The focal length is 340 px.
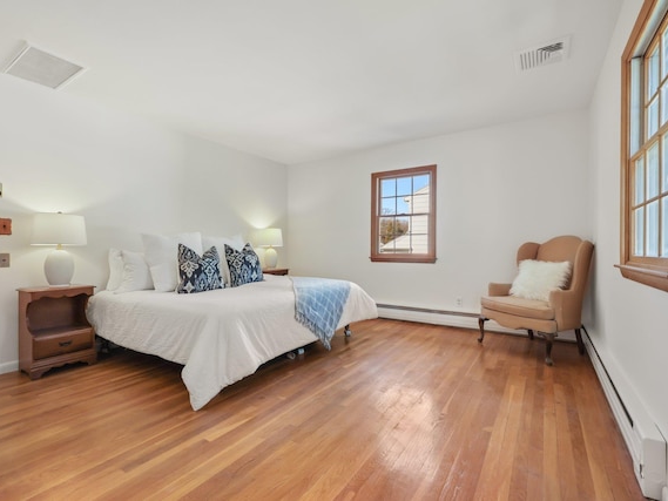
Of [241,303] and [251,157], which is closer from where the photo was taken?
[241,303]

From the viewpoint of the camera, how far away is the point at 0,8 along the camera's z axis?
1.95 meters

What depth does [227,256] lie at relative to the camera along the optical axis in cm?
355

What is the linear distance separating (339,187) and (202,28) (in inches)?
125

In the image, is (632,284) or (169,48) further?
(169,48)

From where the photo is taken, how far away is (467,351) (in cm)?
323

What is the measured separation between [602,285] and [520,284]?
72cm

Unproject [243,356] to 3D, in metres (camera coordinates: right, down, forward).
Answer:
(-0.59, 0.69, 2.20)

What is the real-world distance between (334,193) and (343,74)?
8.32 ft

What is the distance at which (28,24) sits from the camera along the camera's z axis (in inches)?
81.5

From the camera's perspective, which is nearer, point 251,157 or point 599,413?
point 599,413

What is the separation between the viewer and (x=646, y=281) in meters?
1.51

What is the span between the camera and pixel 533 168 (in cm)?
372

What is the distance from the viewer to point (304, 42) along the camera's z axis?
2.29 m

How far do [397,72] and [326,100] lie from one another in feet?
2.52

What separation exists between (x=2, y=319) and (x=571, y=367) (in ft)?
15.1

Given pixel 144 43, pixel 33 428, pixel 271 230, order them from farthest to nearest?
pixel 271 230, pixel 144 43, pixel 33 428

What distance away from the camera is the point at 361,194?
4941mm

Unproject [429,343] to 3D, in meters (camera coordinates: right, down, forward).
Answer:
(0.99, 0.97, 3.51)

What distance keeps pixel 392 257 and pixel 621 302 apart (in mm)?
2760

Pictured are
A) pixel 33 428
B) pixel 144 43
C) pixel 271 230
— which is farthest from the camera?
pixel 271 230

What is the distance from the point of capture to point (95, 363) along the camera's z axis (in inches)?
114

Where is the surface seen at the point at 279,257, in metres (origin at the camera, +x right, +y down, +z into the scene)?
(-0.89, 0.12, 5.53)
